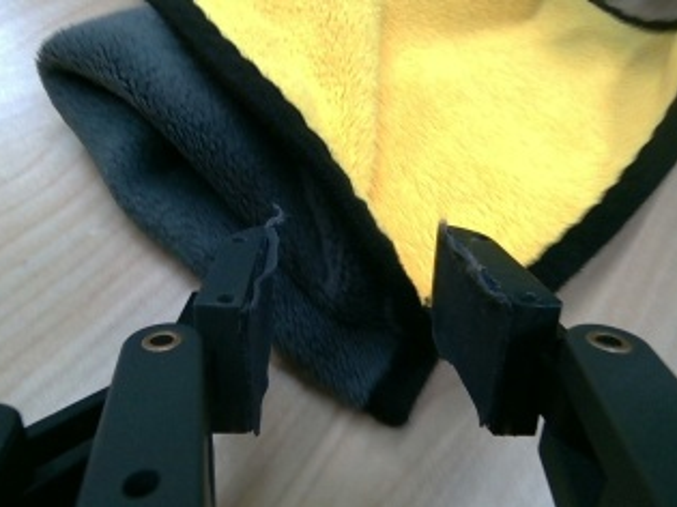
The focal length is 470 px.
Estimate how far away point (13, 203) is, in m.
0.136
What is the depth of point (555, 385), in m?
0.069
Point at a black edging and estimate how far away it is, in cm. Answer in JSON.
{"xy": [587, 237], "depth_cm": 13.8}
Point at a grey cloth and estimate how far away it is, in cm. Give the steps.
Location: (200, 170)
Endpoints: (57, 35), (426, 376)
Size in the image = √((426 − 57)² + (376 − 35)²) = 502 px
True size ≈ 13.4 cm
Distance = focal length × true size ÷ size in the image = 470 × 13.4 ÷ 502 = 12.5 cm
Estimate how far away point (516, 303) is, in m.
0.069
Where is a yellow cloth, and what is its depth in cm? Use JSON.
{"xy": [482, 106], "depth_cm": 17.1}
